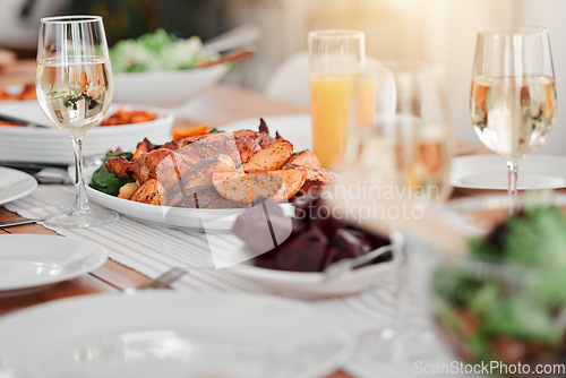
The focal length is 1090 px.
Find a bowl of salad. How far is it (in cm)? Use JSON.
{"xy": [163, 69], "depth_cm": 185.4}
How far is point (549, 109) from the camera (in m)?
0.960
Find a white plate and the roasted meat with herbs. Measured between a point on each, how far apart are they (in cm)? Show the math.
White plate: at (315, 278), depth ≈ 80.2 cm
Roasted meat with herbs: at (219, 165), depth ≈ 100.8 cm
Offset in the image plane ≈ 12.1 cm
Depth offset = 100.8 - 80.2 = 20.6 cm
Total distance = √(offset in the image plane² + depth offset²) = √(12.1² + 20.6²) = 23.9 cm
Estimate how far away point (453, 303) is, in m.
0.696
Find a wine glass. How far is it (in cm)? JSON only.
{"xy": [400, 179], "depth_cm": 76.9}
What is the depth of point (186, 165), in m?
1.033
